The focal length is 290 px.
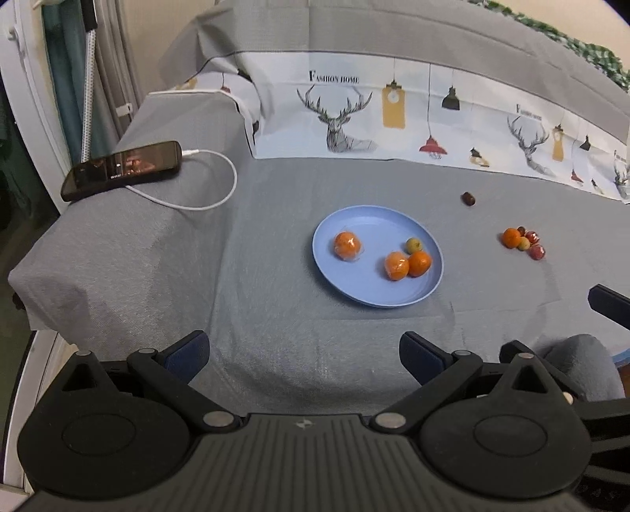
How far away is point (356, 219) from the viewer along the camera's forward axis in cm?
47.3

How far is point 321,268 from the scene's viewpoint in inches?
16.07

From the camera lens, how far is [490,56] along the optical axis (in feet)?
1.740

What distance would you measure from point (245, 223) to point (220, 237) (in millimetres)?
88

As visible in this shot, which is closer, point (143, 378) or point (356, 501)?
point (356, 501)

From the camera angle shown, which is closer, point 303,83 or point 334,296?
point 334,296

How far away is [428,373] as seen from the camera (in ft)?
0.347

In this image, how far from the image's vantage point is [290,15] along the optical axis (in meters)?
0.521

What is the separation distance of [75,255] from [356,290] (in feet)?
1.123

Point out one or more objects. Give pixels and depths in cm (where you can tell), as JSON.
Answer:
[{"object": "dark date", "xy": [467, 198], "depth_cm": 52.7}, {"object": "white charging cable", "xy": [202, 208]}, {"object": "deer-print cloth", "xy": [393, 118], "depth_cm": 65.6}, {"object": "phone", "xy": [121, 169], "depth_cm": 29.0}, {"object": "blue plate", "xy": [354, 291], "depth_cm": 39.1}, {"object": "small yellow-green fruit", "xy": [414, 245], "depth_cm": 42.8}]

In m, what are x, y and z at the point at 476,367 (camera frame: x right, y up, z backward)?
(0.056, -0.035, -0.081)

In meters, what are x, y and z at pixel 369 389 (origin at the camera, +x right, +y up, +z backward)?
(0.072, -0.147, -0.313)

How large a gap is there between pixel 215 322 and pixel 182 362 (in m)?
0.262

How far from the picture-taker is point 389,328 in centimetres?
35.8

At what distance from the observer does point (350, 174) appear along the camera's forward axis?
0.581 m

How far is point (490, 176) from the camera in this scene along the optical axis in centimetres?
60.8

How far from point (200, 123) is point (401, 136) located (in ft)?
1.616

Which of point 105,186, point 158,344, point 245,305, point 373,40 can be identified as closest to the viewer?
point 158,344
